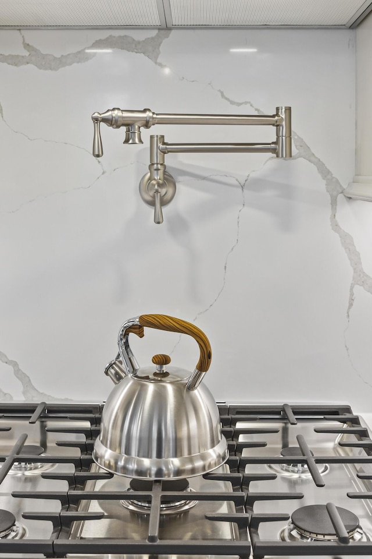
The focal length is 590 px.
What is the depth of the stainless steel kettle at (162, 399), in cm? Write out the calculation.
Edges: (160, 314), (161, 481)
Actual size ≈ 26.6 cm
Size in the image = √((161 − 160)² + (481 − 314)²) = 167 px
Depth = focal length × actual size ÷ size in the image = 590 × 26.6 ÷ 167 = 94.0 cm
